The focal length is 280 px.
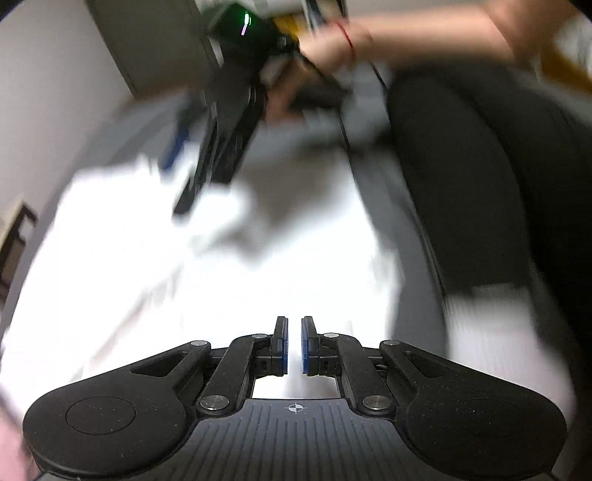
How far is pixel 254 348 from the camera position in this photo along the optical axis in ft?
0.32

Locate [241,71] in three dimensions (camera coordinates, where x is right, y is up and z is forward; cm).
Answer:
(-4.2, 14.5, 18.0)

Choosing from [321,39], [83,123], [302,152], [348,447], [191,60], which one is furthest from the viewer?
[191,60]

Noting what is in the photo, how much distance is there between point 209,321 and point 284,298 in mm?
77

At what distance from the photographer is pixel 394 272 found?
0.25 m

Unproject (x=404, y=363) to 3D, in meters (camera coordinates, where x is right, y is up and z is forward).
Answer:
(0.034, -0.033, 0.077)

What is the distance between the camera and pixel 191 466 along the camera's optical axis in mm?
38

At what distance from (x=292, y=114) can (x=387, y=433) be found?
27.6 cm

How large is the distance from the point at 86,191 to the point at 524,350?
0.71 metres

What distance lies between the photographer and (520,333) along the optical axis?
0.16m

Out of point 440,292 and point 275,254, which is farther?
point 275,254

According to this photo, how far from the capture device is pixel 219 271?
0.28 m

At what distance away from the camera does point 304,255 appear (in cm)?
27.4

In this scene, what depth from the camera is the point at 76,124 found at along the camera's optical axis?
1.34 metres

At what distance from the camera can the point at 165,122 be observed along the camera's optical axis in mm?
517

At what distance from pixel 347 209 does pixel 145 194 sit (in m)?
0.30

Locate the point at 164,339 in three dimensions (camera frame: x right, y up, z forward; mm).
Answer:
(-133, -84, 254)

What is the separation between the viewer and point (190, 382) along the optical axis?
72mm

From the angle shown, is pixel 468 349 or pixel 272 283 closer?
pixel 468 349

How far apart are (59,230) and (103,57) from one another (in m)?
2.17

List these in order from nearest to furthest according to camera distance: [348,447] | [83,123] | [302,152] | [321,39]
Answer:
[348,447] → [321,39] → [302,152] → [83,123]

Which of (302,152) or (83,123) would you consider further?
(83,123)

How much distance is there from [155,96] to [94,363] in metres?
2.50
